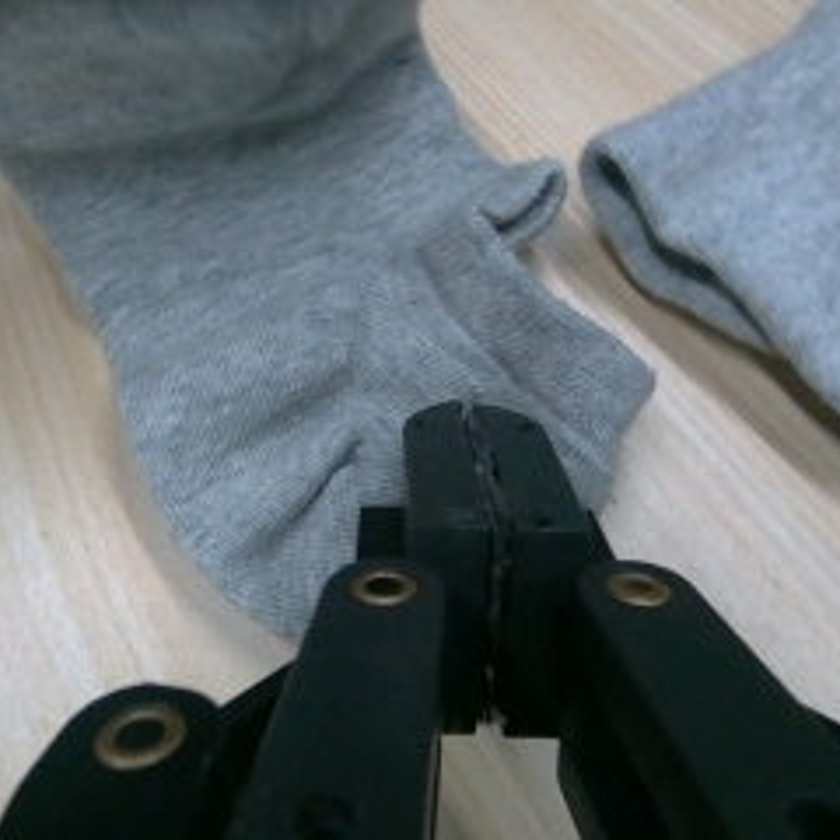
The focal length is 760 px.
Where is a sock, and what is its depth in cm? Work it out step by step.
Pixel: (274, 208)
Opposite edges: (102, 336), (475, 145)
Size in pixels = √((475 − 102)² + (336 − 145)²) = 419 px
Real size ≈ 7.0 cm
Depth = focal length × real size / size in pixels = 760 × 7.0 / 419 = 12.7 cm
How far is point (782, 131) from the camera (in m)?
0.127
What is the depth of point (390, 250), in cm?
11.9
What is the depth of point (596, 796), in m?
0.066
